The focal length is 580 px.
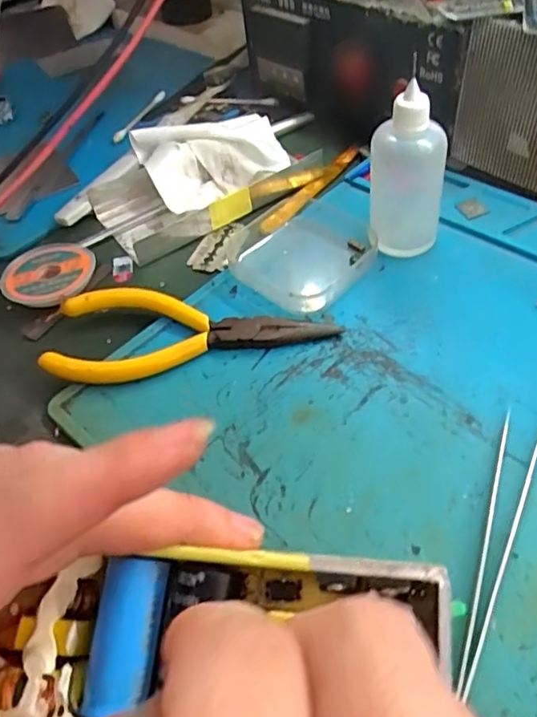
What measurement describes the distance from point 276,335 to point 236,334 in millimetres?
18

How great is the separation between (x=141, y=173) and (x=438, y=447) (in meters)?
0.23

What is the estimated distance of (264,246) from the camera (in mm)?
305

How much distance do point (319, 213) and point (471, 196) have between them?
0.282 feet

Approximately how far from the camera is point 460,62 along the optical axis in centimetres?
28.4

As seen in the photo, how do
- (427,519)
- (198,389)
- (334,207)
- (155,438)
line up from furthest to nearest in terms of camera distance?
(334,207) → (198,389) → (427,519) → (155,438)

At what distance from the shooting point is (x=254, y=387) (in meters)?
0.25

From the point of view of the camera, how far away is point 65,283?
0.966 ft

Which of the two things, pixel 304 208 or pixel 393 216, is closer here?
pixel 393 216

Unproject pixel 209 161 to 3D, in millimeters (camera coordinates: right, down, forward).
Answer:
(-35, -118, 344)

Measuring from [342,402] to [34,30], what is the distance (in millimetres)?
533

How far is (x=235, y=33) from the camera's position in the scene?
476 mm

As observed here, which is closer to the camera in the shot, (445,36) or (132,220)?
(445,36)

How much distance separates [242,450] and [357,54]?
0.768 feet

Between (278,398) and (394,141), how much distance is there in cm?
12.6

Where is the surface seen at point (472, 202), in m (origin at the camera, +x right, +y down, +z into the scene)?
(0.113, -0.086, 0.310)

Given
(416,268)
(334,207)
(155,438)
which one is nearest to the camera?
(155,438)

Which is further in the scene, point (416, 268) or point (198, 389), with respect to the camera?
point (416, 268)

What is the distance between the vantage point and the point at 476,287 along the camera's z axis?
0.892ft

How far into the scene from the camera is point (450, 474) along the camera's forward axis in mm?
217

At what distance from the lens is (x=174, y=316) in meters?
0.28

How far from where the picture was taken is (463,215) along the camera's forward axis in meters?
0.31

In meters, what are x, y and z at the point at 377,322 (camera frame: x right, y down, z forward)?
(0.051, -0.017, 0.268)
